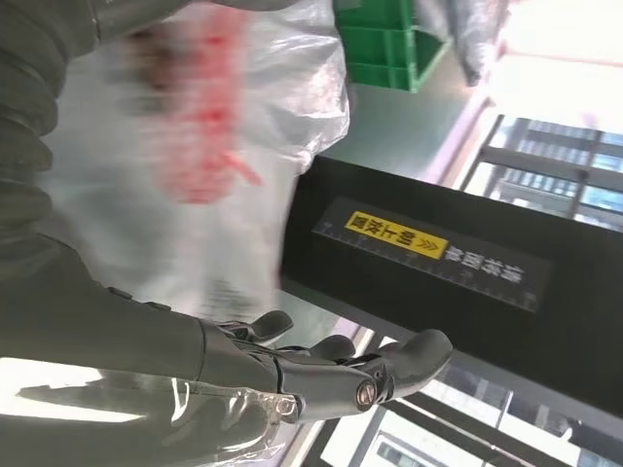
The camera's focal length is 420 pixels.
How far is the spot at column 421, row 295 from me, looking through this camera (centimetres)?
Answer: about 29.0 centimetres
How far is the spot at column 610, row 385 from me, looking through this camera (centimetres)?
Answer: about 22.3 centimetres
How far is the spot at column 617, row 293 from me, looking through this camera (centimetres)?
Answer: about 24.9 centimetres
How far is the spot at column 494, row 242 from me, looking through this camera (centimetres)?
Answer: about 29.6 centimetres
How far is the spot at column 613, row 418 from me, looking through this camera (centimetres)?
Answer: about 21.7 centimetres
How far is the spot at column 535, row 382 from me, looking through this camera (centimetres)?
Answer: about 23.7 centimetres
